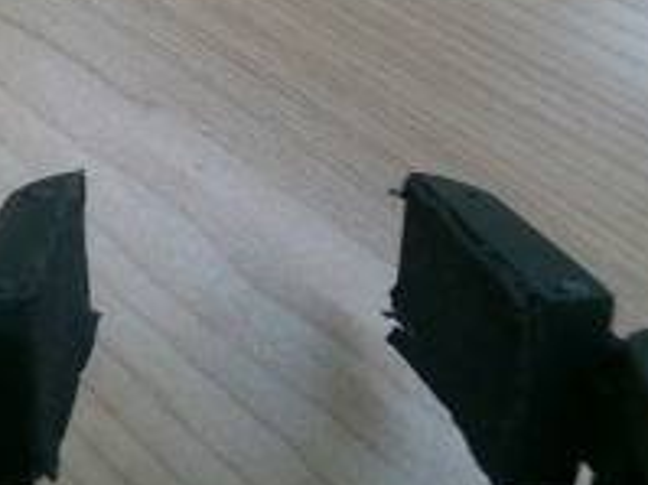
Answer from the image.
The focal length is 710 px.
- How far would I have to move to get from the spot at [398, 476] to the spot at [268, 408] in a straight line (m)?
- about 0.025 m
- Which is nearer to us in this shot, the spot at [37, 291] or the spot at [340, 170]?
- the spot at [37, 291]
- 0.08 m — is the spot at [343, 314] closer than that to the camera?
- no
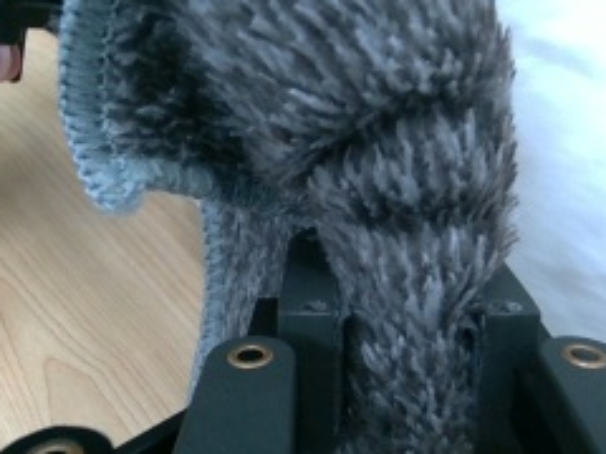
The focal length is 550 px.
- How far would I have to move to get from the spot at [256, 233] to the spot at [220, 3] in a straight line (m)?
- about 0.052 m
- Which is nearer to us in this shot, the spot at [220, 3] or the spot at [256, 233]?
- the spot at [220, 3]
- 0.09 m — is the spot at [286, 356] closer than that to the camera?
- yes
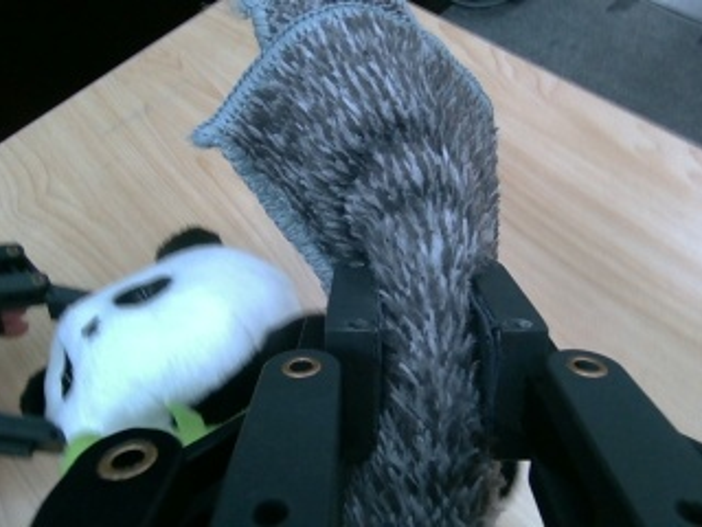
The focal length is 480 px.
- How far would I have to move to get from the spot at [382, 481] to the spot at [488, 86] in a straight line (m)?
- about 0.369 m
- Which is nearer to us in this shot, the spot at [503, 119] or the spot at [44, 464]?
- the spot at [44, 464]
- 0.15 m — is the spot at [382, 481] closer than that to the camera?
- yes
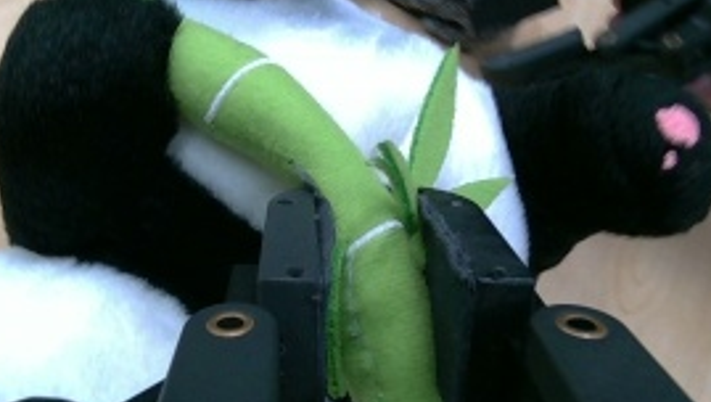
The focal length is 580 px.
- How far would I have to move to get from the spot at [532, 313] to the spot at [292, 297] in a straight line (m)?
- about 0.032 m
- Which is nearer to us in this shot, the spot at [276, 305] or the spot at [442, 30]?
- the spot at [276, 305]
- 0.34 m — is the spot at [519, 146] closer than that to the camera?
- yes
